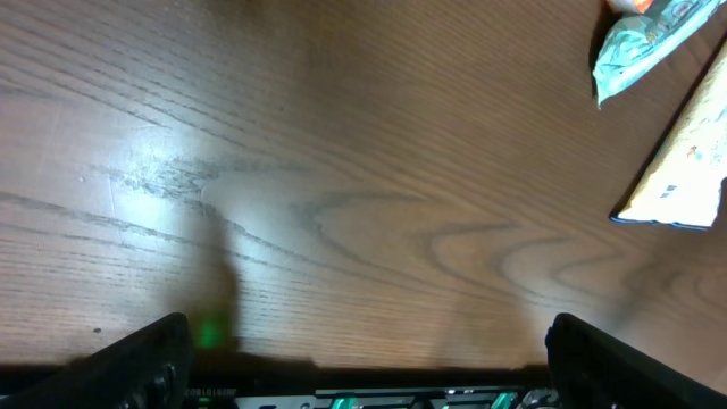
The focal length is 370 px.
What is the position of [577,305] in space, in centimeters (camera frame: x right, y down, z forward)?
(27.5, 13.0, 47.6)

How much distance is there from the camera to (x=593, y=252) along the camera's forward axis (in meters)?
0.43

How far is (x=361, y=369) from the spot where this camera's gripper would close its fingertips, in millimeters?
327

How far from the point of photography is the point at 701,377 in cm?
78.4

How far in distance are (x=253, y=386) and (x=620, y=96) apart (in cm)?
42.2

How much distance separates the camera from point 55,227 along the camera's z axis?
22.5 cm

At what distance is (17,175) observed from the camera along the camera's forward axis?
0.21 m

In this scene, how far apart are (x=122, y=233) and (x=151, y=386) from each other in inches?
7.60

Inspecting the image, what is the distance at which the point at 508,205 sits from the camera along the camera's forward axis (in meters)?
0.35

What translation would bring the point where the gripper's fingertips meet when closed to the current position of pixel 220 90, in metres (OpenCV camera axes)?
(-0.086, -0.103, 0.125)

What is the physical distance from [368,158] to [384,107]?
0.128ft

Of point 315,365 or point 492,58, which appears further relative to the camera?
point 315,365

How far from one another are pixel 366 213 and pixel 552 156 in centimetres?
18.3

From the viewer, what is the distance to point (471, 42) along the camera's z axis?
0.848 feet

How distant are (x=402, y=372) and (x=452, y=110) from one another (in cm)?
29.6

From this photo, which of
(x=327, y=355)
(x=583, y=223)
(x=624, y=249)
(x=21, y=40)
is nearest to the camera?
(x=21, y=40)

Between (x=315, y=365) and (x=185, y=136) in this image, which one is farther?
(x=315, y=365)

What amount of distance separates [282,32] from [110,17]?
87mm

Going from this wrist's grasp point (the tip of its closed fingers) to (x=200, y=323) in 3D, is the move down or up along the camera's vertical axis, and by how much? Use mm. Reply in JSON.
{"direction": "down", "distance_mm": 61}

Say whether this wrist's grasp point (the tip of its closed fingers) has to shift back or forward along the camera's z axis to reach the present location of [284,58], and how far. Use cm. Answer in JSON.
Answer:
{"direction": "forward", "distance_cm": 12.8}

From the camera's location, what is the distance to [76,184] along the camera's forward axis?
218 mm

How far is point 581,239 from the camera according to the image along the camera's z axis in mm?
411

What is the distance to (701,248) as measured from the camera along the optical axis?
0.52m

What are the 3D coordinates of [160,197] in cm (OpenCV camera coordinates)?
(-13.3, -0.5, 23.8)

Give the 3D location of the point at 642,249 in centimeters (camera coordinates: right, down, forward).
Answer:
(35.3, 5.6, 46.7)

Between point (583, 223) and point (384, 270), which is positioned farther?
point (583, 223)

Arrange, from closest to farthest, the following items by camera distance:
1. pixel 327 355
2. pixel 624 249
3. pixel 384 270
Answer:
pixel 384 270
pixel 327 355
pixel 624 249
